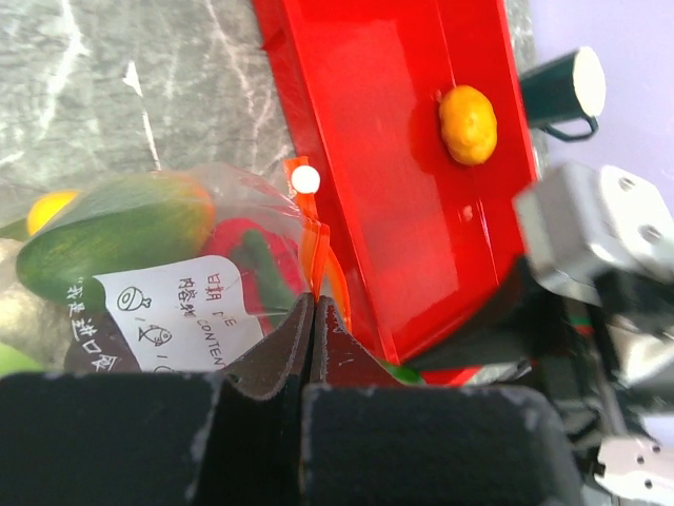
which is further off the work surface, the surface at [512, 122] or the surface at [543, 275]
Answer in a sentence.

The one that's higher is the surface at [543, 275].

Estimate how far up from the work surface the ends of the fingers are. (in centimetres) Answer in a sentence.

To bring its tips level with the work surface, the hand must descend 22.4 cm.

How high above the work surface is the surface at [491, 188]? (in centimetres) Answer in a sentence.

Measured up from the work surface, the surface at [491, 188] is at 2.7 cm.

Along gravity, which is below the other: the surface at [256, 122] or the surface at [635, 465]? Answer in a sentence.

Of the surface at [256, 122] and the surface at [635, 465], the surface at [256, 122] is lower.

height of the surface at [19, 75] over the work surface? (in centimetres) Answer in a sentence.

Measured up from the work surface, the surface at [19, 75] is at 0.0 cm.

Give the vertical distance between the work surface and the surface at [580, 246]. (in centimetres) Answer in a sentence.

Measured up from the work surface, the surface at [580, 246] is at 29.1 cm.

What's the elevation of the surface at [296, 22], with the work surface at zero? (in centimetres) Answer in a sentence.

Relative to the work surface, the height of the surface at [296, 22] is 7.9 cm.

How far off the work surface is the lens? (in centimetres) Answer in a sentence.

The camera is 35.0 cm above the work surface.

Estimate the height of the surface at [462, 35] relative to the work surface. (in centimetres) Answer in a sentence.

Measured up from the work surface, the surface at [462, 35] is at 3.3 cm.

